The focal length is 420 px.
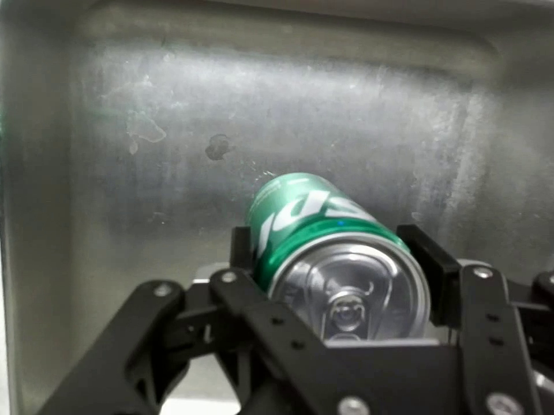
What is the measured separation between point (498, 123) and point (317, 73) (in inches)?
6.11

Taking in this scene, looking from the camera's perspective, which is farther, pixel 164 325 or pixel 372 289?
pixel 372 289

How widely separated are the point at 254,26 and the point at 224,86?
5.3 cm

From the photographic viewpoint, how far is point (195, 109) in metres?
0.356

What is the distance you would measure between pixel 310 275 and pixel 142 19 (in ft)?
0.931

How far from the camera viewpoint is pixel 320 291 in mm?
141

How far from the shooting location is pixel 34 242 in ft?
0.926

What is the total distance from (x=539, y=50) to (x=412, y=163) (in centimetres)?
12.4

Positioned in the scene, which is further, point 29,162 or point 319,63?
point 319,63

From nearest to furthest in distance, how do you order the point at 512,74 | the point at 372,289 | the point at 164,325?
the point at 164,325 → the point at 372,289 → the point at 512,74

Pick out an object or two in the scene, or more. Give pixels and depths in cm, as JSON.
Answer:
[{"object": "can", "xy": [299, 210], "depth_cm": 16.3}]

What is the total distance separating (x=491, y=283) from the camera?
125 mm

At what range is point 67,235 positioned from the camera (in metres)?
0.359

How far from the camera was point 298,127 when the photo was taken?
1.212 ft

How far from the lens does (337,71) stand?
0.358 m

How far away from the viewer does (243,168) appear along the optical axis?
0.375 m

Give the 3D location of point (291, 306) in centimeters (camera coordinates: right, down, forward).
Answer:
(0.5, 3.3, 14.1)

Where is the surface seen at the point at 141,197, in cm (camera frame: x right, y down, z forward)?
(-12.2, -0.9, 37.3)
